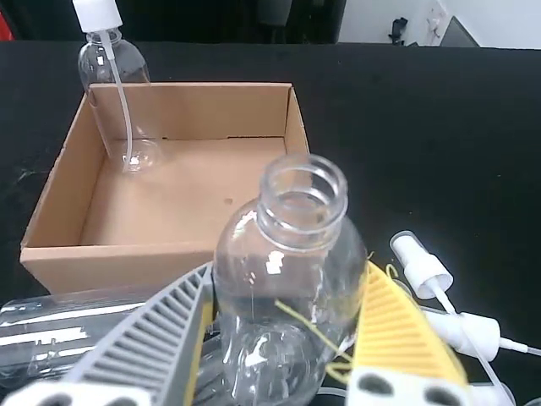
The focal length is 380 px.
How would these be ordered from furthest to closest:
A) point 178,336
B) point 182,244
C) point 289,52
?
point 289,52 → point 182,244 → point 178,336

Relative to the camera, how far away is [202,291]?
0.350 ft

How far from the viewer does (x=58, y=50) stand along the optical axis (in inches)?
16.84

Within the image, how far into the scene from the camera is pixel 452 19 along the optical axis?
3.856 feet

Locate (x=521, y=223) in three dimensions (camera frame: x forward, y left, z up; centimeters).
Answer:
(28.9, -19.6, -2.0)

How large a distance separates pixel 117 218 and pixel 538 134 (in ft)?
1.24

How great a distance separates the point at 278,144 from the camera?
0.33m

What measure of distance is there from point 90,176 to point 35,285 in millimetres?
84

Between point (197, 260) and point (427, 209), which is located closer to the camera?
point (197, 260)

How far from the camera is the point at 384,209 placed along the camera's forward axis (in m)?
0.30

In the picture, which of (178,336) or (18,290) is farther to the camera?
(18,290)

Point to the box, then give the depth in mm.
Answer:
[169,254], 204 mm

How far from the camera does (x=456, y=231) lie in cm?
28.4

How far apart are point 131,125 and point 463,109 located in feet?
1.02

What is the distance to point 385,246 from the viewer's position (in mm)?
275

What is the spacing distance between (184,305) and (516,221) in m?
0.29

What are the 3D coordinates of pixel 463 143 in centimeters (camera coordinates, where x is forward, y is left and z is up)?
(34.7, -18.2, 4.9)

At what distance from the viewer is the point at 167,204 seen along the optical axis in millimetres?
288
